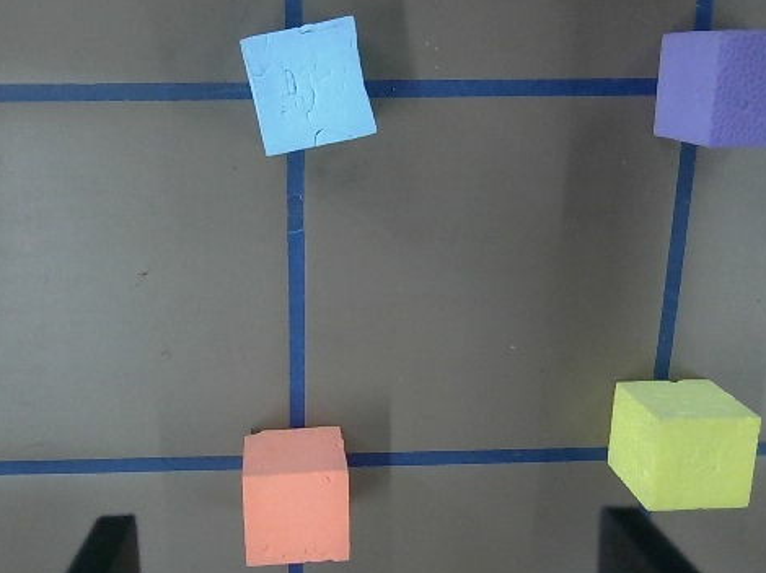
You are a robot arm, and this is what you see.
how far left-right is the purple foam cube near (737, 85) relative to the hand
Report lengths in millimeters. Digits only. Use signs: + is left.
-210
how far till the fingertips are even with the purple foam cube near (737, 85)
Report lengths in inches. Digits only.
9.5
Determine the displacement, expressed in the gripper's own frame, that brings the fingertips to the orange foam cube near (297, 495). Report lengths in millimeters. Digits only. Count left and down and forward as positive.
[19, 106, 267]
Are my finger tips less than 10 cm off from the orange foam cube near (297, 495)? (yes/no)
no
